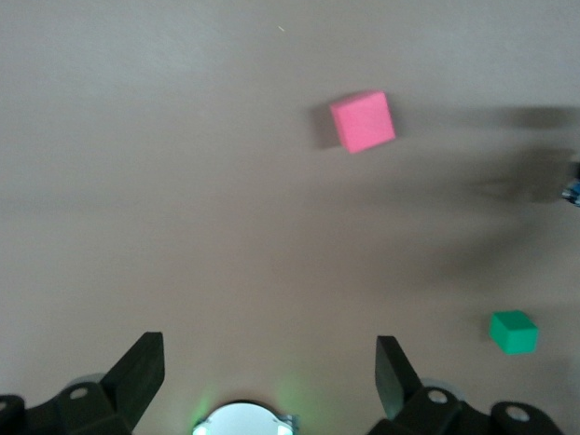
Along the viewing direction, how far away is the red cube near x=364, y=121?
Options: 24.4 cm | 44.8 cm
44.8 cm
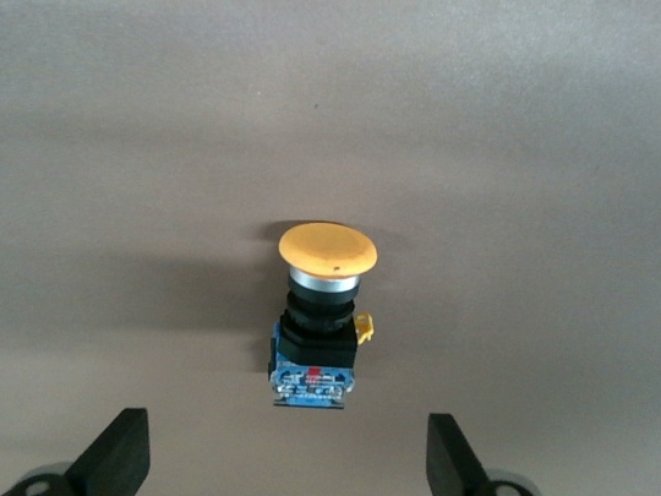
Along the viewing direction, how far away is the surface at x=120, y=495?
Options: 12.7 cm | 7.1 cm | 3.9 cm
12.7 cm
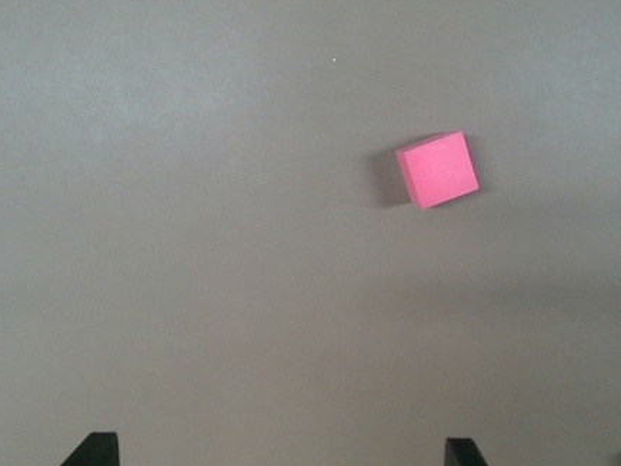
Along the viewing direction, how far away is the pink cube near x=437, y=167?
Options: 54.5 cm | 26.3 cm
54.5 cm
